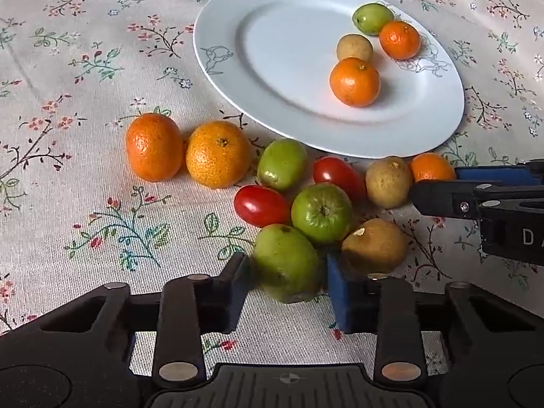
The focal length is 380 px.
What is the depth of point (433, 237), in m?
0.200
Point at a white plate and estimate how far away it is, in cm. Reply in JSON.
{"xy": [265, 39], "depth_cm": 27.0}
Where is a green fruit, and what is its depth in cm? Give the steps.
Position in the image: (285, 264)
Edge pixels: (257, 236), (315, 294)
Size in pixels = √((315 - 257)² + (294 - 236)²) = 82 px
Actual size ≈ 3.6 cm
Depth = focal length · actual size / size in pixels = 380 · 3.6 / 82 = 16.7 cm
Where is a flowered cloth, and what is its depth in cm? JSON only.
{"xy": [14, 202], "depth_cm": 16.0}
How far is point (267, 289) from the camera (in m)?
0.154
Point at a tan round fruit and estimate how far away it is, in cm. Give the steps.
Position in the image: (387, 177)
Edge pixels: (384, 158), (394, 208)
Size in pixels = √((394 - 384)² + (208 - 158)²) = 51 px
Actual size ≈ 2.7 cm
Depth = focal length · actual size / size in pixels = 380 · 2.7 / 51 = 20.1 cm
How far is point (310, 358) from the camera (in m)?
0.149
